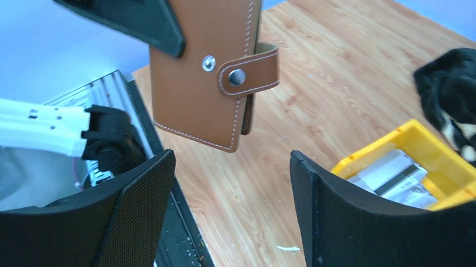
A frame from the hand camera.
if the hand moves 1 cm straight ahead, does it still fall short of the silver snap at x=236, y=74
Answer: yes
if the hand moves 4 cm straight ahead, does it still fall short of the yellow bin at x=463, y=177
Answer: yes
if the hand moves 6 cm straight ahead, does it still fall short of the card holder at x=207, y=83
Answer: no
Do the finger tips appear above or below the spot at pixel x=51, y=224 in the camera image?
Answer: above
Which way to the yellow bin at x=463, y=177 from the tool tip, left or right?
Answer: right
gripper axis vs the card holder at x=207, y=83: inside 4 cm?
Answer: yes
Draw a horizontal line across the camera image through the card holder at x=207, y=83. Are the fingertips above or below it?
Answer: below
